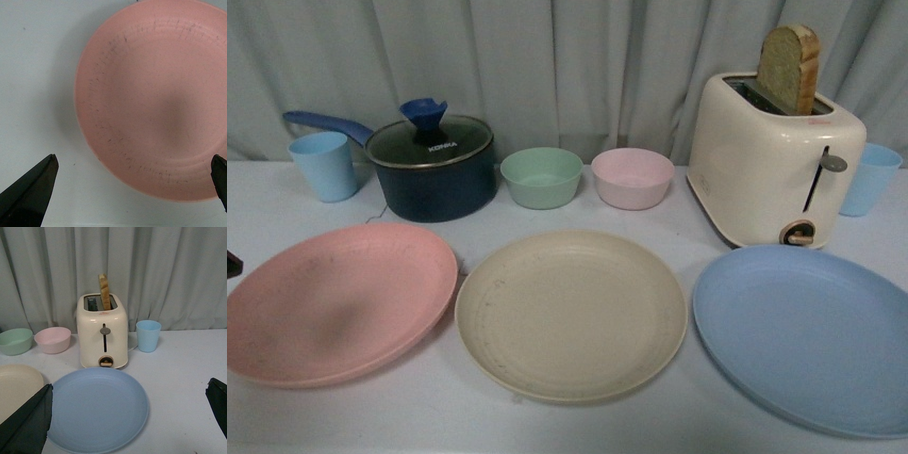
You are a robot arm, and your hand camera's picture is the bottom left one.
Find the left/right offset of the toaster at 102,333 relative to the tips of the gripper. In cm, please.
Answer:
left: 1.8cm
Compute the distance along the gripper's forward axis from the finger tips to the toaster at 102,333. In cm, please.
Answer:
~31.1cm
